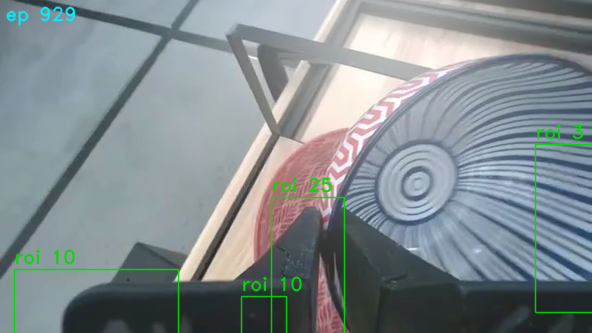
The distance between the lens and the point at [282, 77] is 40 cm.
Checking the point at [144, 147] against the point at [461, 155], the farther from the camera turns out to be the point at [144, 147].
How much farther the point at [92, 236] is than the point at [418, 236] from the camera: 112 cm.
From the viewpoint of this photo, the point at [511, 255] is 13 cm away.
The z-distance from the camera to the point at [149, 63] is 166 cm.
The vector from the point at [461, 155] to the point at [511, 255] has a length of 5 cm.
